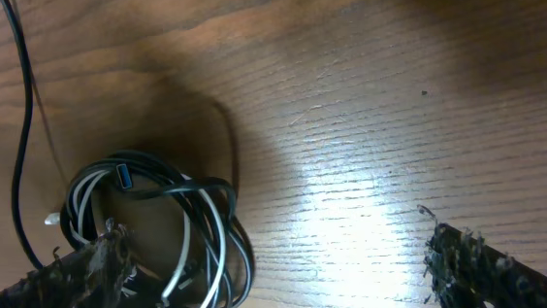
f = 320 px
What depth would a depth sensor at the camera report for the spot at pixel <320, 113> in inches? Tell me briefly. 6.4 in from the camera.
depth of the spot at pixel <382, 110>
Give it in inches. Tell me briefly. Around 6.0 in.
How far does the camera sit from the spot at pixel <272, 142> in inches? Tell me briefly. About 7.0 in.
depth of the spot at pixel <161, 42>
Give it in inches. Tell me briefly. 7.2 in, roughly.
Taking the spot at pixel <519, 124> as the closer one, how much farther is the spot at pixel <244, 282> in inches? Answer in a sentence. I'd say 3.4 in.
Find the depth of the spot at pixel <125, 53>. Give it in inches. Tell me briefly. Close to 7.6 in.
